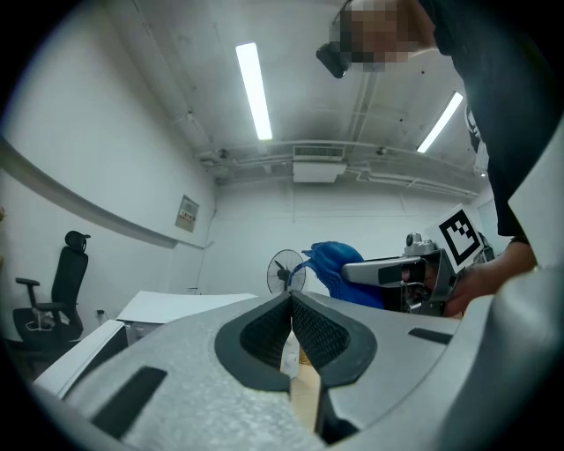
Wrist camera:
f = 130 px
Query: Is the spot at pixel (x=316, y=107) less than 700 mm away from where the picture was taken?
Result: no
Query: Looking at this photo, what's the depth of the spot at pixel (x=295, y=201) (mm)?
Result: about 2698 mm
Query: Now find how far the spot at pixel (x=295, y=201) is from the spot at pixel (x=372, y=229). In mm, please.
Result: about 1647 mm
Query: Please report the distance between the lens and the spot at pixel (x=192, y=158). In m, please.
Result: about 2.031 m
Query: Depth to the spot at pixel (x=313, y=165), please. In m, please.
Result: about 2.189 m
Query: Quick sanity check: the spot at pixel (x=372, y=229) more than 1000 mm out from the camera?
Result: yes
